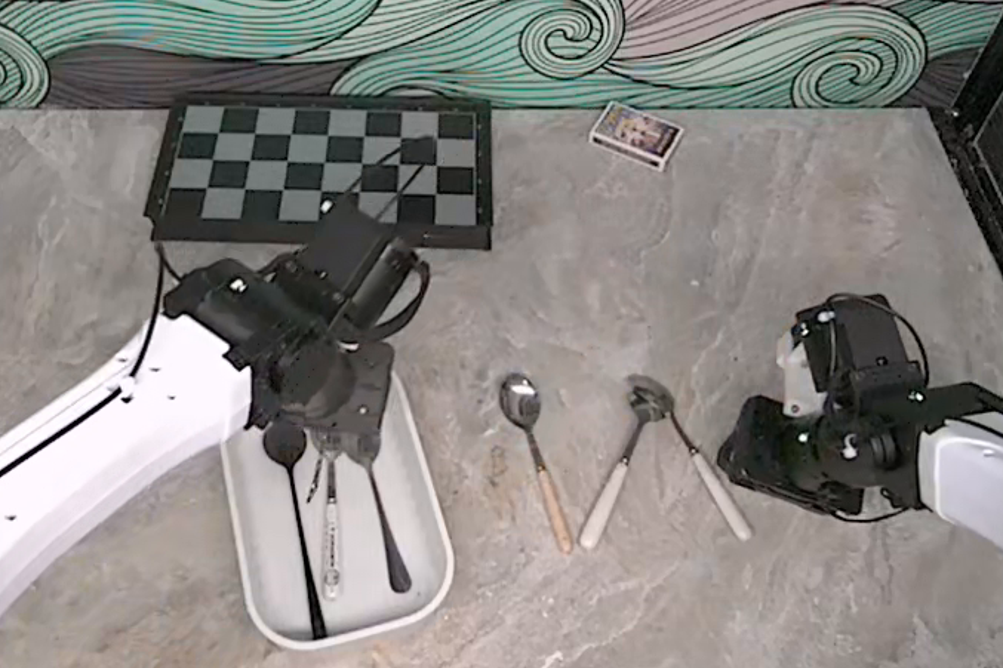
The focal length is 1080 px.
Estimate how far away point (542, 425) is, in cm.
98.6
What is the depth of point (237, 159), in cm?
114.0
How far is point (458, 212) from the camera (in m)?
1.108
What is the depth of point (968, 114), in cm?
125.2
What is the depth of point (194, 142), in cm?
116.4
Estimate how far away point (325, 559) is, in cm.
89.4
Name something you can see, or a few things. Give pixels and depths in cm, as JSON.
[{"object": "small card box", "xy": [649, 139], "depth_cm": 119.9}]
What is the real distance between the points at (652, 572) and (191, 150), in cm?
62.2
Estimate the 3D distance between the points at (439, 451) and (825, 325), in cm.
37.1
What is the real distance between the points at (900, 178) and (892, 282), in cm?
14.9
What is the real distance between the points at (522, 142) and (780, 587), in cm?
54.3
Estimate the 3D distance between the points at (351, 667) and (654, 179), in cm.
60.1
